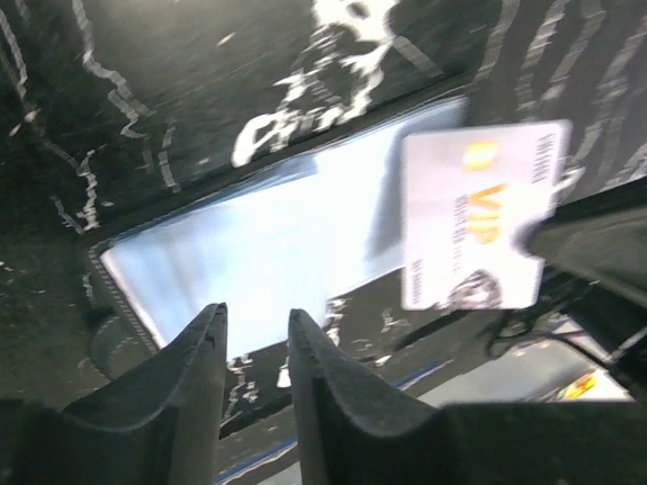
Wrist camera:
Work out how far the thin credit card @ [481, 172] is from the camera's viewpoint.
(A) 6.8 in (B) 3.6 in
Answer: (A)
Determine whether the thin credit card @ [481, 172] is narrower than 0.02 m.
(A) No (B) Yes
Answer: (A)
